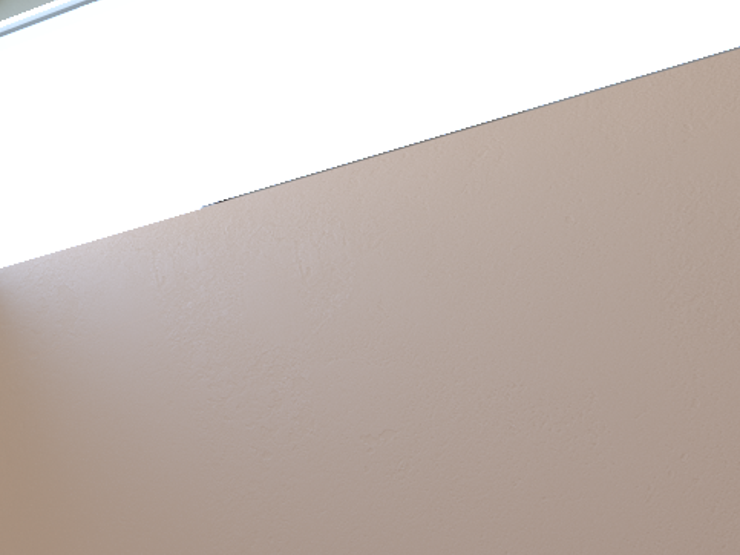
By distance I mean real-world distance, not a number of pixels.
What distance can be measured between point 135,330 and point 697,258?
1.08 m

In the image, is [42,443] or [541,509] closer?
[541,509]

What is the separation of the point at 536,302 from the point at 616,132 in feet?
1.08

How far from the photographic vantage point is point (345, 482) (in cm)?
241

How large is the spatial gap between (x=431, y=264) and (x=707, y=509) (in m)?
0.65

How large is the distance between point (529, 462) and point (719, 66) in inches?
29.6

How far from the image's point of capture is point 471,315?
7.93 ft

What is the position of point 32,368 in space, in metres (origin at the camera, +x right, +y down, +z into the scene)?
(-0.69, 0.19, 2.74)

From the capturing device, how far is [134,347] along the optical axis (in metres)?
2.66

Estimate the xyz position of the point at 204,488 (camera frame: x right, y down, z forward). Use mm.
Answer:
(-310, 395, 2516)

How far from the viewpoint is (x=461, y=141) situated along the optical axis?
253 centimetres

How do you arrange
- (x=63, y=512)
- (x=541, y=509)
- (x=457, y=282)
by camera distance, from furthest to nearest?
1. (x=63, y=512)
2. (x=457, y=282)
3. (x=541, y=509)

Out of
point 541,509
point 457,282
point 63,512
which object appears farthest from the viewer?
point 63,512

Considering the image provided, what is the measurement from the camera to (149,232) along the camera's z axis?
2.73 m

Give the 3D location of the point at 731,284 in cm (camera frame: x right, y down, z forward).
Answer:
(59, 1, 226)

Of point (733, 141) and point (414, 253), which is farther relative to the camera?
point (414, 253)

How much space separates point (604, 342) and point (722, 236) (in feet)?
0.84

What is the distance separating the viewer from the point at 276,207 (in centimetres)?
264

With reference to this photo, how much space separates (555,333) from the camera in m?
2.35

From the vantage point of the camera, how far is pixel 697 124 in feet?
7.77

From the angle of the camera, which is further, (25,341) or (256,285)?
(25,341)

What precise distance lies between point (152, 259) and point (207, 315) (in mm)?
185

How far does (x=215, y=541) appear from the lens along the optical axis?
2.48 meters
